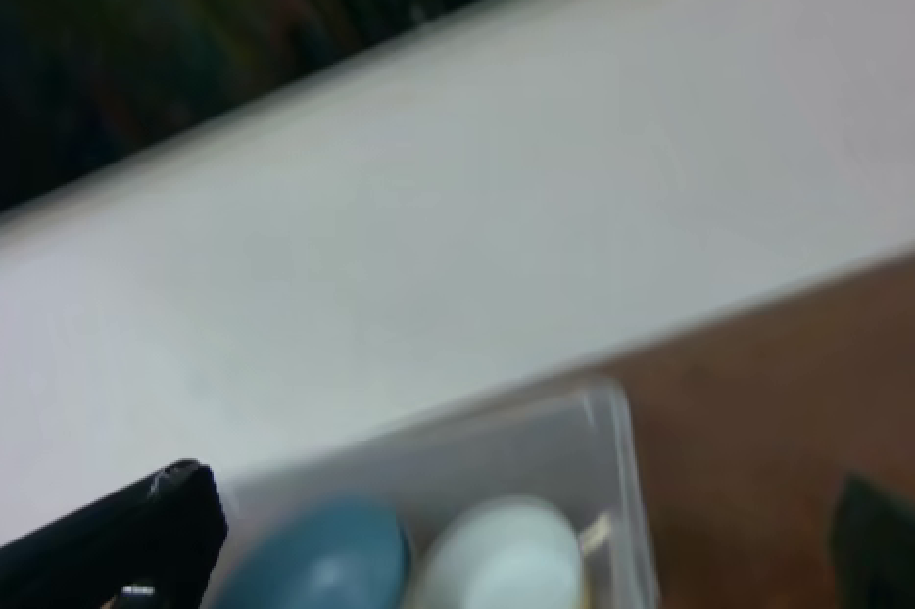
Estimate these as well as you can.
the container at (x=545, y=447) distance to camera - 476 mm.
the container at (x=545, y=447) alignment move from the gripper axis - Right: 20 mm, then down: 234 mm.
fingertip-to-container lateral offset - Right: 20 mm.
